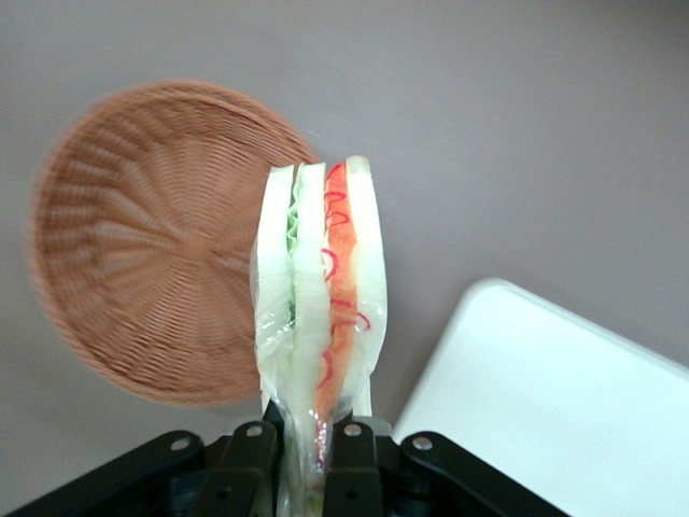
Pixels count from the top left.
[INFO] the sandwich located at <320, 291> depth value: 138 mm
[INFO] lens-to-pixel <70, 423> distance: 454 mm
[INFO] the cream tray located at <560, 409> distance from viewpoint: 425 mm
[INFO] depth at the reddish-brown wicker basket located at <151, 237>: 417 mm
[INFO] pixel <604, 82> distance from viewpoint: 394 mm
[INFO] distance camera to pixel <215, 392>: 392 mm
[INFO] range to pixel <381, 57>: 400 mm
[INFO] spatial distance the reddish-brown wicker basket located at <151, 237> to the cream tray located at <560, 409>: 450 mm
